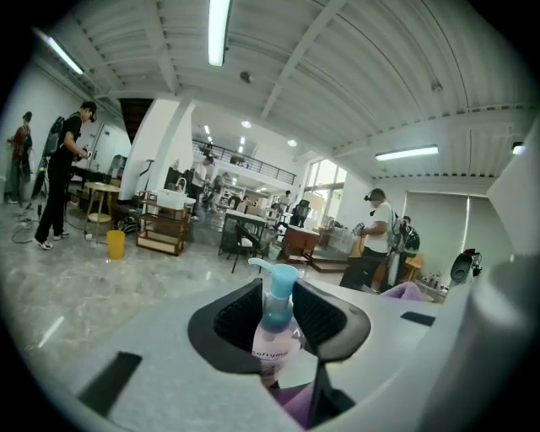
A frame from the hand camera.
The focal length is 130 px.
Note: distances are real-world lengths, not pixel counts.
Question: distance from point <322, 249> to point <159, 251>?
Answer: 3.86 metres

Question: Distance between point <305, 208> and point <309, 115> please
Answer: 1.98 metres

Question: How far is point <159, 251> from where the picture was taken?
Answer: 1.42 metres

